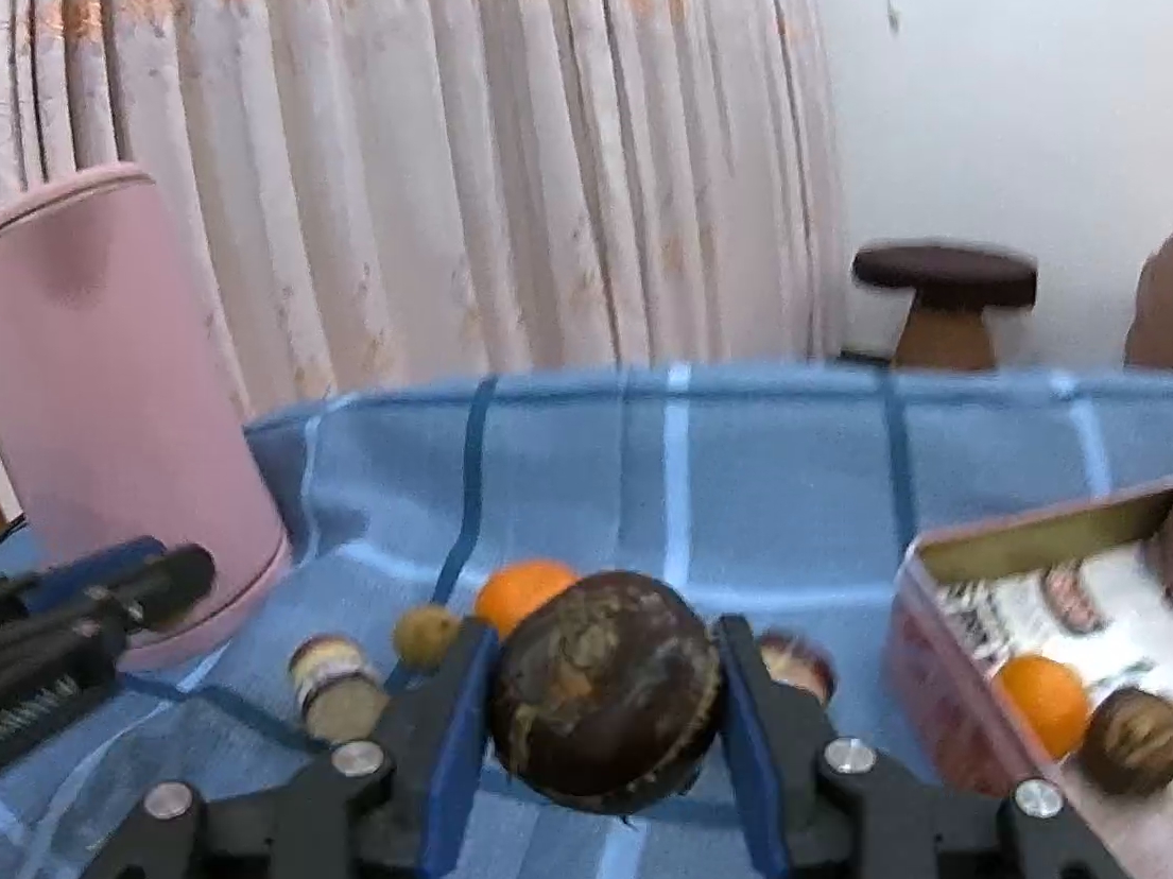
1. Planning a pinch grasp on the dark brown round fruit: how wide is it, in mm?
That'd be about 38 millimetres.
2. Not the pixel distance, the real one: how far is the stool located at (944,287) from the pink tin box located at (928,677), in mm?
My estimate is 1865 millimetres.
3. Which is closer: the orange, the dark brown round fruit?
The dark brown round fruit sits closer.
